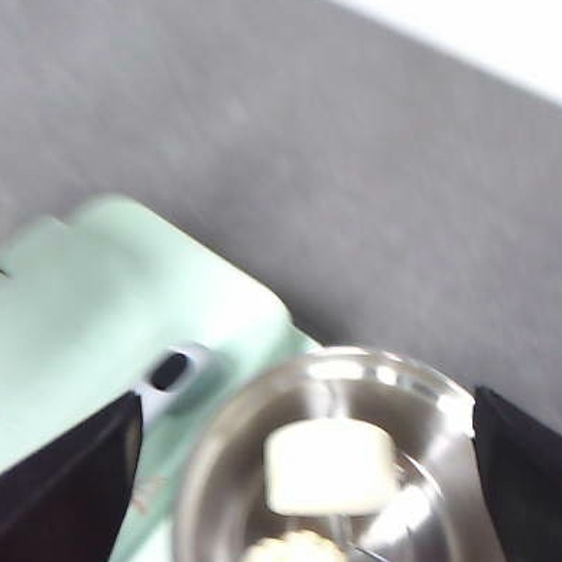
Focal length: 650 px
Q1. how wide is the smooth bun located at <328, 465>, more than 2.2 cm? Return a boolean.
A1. true

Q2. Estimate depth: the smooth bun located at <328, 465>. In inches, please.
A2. 11.8

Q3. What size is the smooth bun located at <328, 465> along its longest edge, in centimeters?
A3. 6.5

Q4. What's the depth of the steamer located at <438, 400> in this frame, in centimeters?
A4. 29.7

